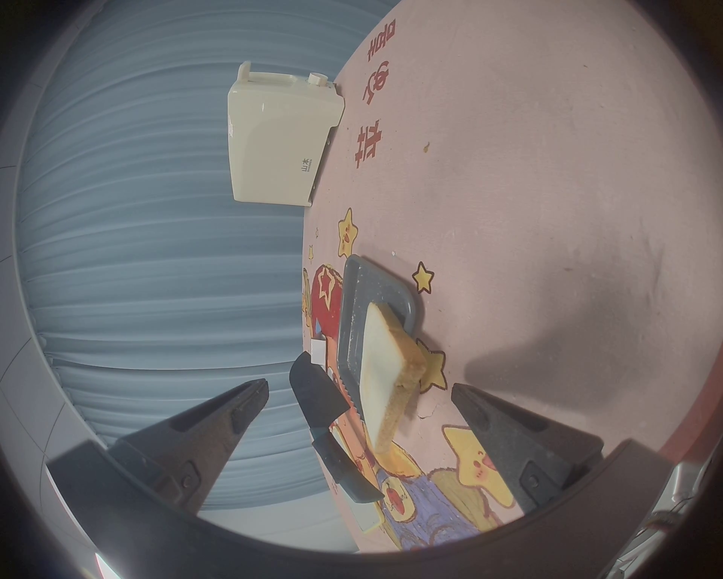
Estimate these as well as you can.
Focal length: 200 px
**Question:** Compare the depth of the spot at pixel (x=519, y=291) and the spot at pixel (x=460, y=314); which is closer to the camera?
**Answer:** the spot at pixel (x=519, y=291)

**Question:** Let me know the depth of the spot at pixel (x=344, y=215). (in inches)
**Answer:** 9.0 inches

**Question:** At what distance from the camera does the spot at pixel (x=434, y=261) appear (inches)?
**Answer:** 4.4 inches

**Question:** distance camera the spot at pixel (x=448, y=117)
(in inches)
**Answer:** 3.4 inches

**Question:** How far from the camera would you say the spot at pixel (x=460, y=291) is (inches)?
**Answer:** 3.8 inches

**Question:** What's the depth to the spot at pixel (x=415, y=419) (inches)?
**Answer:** 5.1 inches

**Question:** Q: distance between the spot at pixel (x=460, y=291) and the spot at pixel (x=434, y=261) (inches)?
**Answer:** 1.0 inches

